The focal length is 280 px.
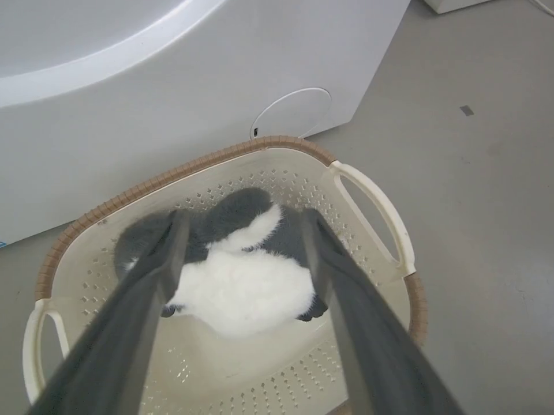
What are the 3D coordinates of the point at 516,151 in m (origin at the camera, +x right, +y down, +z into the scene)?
(0.388, -0.092, 0.476)

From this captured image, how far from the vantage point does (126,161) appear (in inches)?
11.65

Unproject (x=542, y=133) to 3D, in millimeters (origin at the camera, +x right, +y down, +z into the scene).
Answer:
(448, -125, 491)

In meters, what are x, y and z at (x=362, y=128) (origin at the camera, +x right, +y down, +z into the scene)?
(0.138, -0.130, 0.474)

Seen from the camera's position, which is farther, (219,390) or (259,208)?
(219,390)

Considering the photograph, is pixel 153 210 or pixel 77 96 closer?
pixel 77 96

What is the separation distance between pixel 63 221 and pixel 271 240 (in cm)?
29.5

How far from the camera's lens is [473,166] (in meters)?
0.46

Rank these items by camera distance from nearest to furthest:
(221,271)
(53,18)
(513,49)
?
(53,18)
(221,271)
(513,49)

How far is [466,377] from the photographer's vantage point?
35.5 cm

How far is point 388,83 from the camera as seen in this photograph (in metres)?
0.51

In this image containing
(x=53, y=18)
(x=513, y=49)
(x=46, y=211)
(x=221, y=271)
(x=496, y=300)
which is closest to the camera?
(x=53, y=18)

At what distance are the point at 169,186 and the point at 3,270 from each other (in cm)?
32.6

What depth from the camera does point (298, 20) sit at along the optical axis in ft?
0.76

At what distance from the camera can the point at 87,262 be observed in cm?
26.2

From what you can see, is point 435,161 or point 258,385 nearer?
point 258,385

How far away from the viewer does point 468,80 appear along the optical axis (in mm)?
524

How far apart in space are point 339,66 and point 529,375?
1.434 ft

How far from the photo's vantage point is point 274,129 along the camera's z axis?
368 mm

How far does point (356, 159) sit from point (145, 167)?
309 mm

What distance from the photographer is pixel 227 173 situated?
0.964ft

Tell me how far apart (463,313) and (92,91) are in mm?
480

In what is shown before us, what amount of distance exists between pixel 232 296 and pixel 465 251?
1.109 ft
